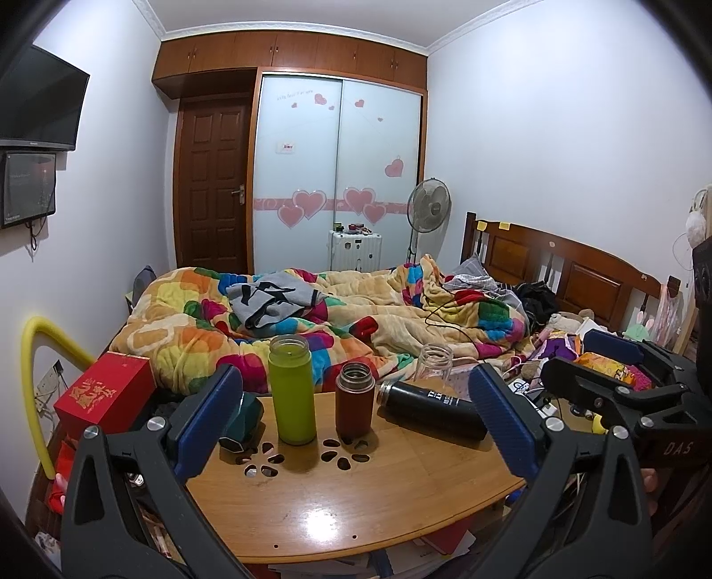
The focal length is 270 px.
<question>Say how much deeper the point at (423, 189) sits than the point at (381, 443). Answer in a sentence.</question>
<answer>The depth gap between the point at (381, 443) and the farther point at (423, 189) is 1.5m.</answer>
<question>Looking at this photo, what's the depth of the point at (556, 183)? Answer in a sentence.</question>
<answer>The point at (556, 183) has a depth from the camera of 1.1m.</answer>
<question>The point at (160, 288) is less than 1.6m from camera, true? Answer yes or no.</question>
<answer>Yes.</answer>
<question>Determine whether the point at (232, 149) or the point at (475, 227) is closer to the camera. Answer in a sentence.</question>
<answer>Of the point at (232, 149) and the point at (475, 227), nearest the camera position is the point at (475, 227).</answer>
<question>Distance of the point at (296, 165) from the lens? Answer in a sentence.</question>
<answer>Seen from the camera, the point at (296, 165) lies at a depth of 2.1m.</answer>
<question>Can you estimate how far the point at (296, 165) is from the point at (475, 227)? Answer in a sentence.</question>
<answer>The distance from the point at (475, 227) to the point at (296, 165) is 1.5m.</answer>
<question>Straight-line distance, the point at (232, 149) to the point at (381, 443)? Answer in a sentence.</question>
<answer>The vector from the point at (232, 149) to the point at (381, 443) has a length of 2.9m.</answer>
